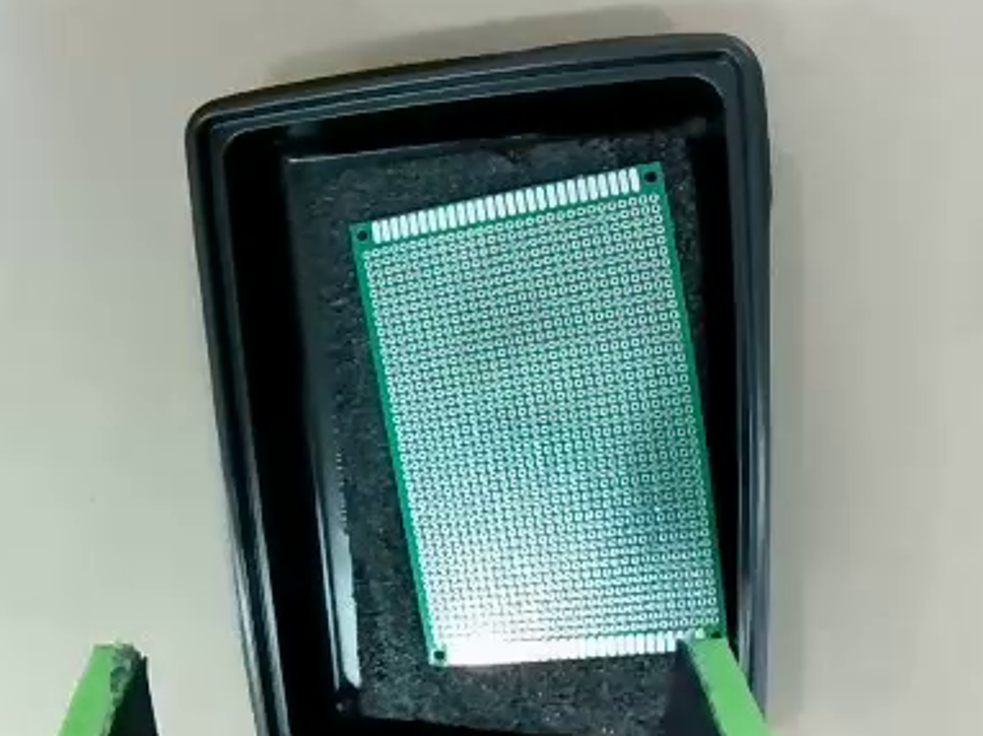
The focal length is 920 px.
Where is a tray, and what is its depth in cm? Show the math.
Pixel: (229, 414)
Opposite edges: (225, 457), (768, 421)
Apparent size = sqrt((768 - 225)^2 + (457 - 421)^2) = 544 px
True size: about 13.3 cm
Depth = focal length * true size / apparent size = 920 * 13.3 / 544 = 22.5 cm
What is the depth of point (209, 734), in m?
0.294
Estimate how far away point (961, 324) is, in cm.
19.7
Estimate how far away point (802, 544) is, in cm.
22.0
